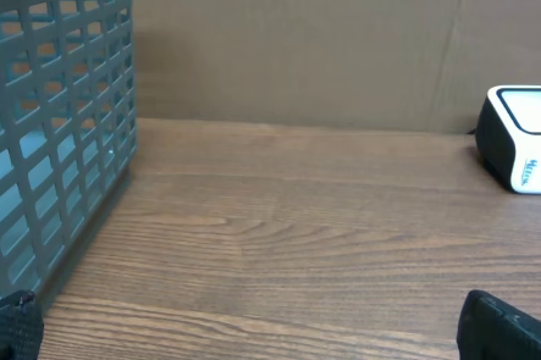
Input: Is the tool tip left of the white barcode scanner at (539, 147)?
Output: Yes
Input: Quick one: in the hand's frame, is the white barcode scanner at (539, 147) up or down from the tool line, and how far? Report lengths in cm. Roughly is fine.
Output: 8cm down
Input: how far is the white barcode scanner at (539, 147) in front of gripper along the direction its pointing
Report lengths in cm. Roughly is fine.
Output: 31cm
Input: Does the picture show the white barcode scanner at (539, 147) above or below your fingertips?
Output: Above
